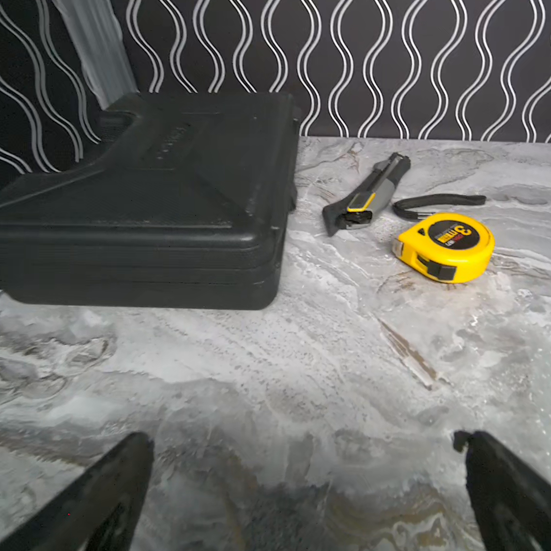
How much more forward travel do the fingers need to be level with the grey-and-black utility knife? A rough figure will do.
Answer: The approach-axis offset between the TCP and the grey-and-black utility knife is 0.21 metres.
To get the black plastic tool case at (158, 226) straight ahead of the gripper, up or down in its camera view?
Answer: Per the wrist feed, pointing the jaws at the black plastic tool case needs a move up.
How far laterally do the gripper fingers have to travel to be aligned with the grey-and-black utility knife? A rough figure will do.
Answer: The lateral move that lines the hand up with the grey-and-black utility knife is 0.03 metres right.
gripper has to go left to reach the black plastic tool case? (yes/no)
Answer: Yes.
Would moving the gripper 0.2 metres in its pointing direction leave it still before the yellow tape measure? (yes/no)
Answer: No.
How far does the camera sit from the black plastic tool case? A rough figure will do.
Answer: The distance between the lens and the black plastic tool case is 0.20 metres.
